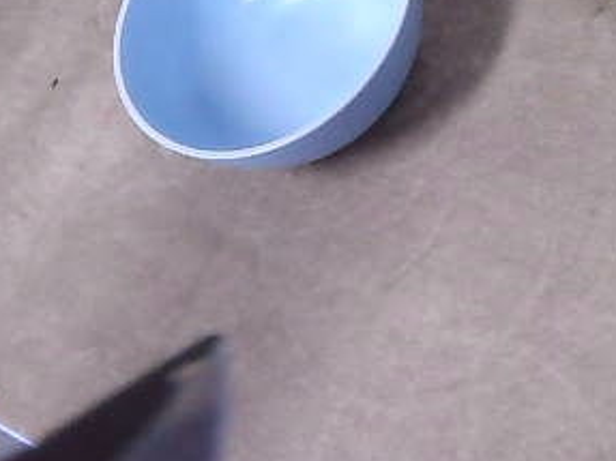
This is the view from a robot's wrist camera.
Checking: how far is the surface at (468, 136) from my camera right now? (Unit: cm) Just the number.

39.4

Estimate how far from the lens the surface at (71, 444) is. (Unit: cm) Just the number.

10.2

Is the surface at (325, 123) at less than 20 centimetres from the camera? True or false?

false

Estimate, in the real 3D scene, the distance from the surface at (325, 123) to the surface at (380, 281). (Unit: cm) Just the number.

7.1

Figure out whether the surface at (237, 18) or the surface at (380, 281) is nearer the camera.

surface at (380, 281)

